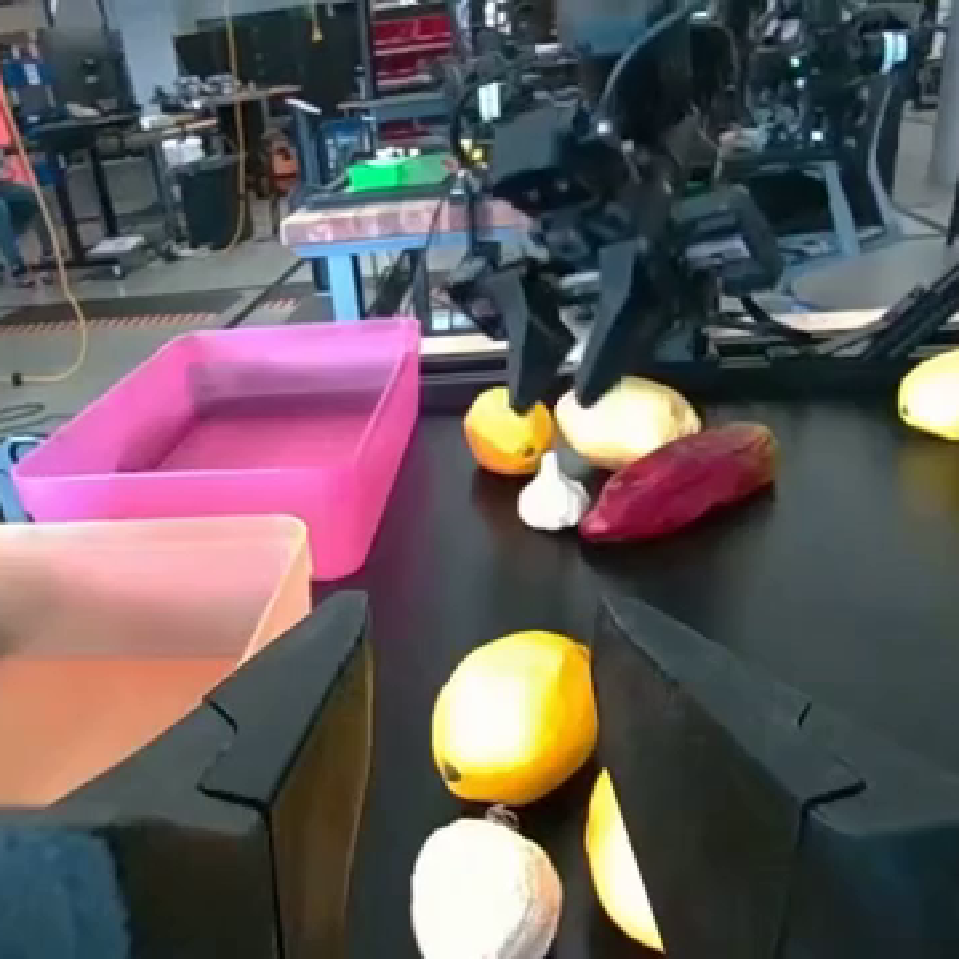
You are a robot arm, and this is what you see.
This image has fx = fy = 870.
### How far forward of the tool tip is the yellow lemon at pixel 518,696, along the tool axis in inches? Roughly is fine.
I'd say 6 inches.

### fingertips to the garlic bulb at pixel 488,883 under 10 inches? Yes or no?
Yes

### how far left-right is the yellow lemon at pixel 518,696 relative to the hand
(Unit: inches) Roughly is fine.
1 inch to the right, roughly.

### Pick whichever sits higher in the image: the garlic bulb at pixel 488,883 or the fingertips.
The fingertips are higher in the image.

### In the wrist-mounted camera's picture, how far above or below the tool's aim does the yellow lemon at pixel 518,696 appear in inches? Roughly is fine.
Nudge it 4 inches down.

